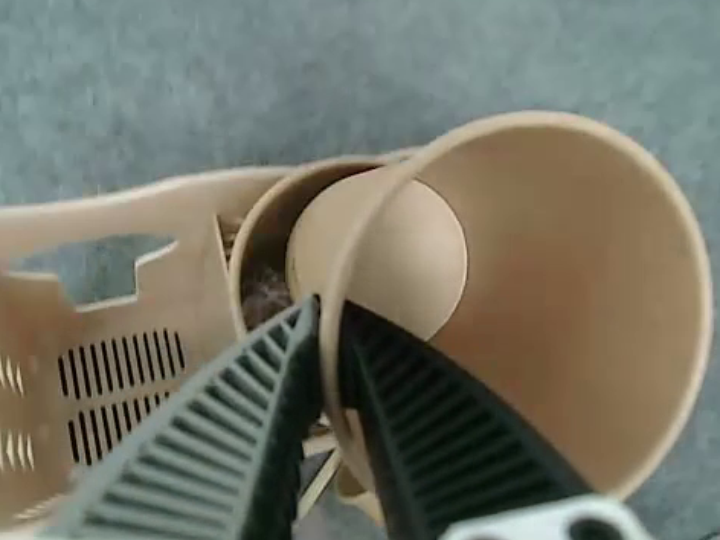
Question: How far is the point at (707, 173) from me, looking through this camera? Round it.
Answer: 39 centimeters

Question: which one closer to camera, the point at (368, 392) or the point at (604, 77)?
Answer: The point at (368, 392)

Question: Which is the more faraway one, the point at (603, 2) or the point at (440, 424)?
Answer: The point at (603, 2)

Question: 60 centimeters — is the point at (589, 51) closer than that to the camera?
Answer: Yes

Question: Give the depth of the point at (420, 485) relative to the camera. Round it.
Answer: 9 centimeters

